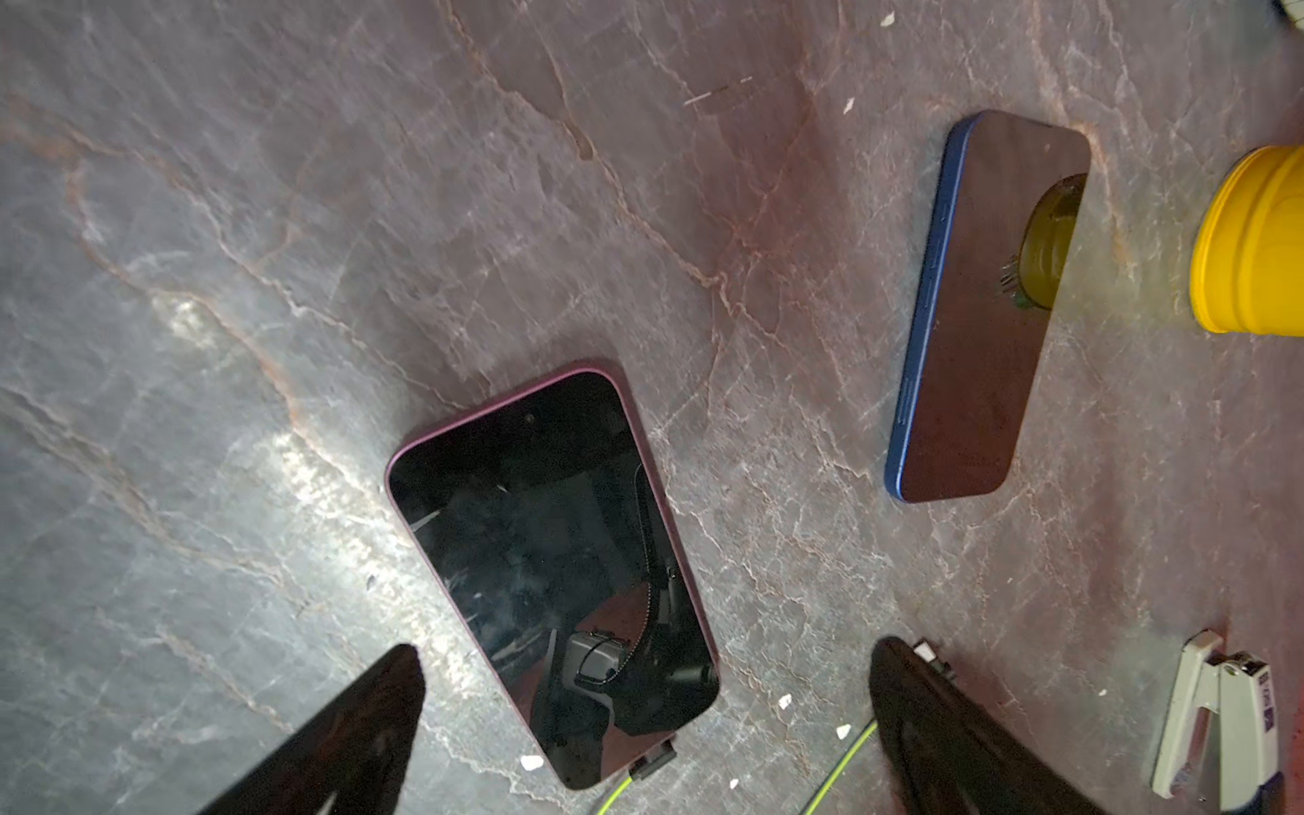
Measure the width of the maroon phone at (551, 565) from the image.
Just about 0.07 metres.
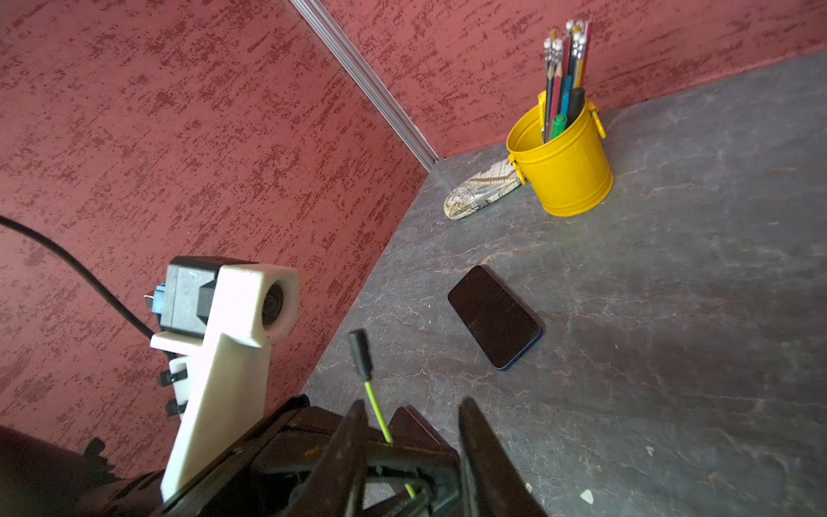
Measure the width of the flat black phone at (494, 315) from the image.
Just about 0.07 metres.
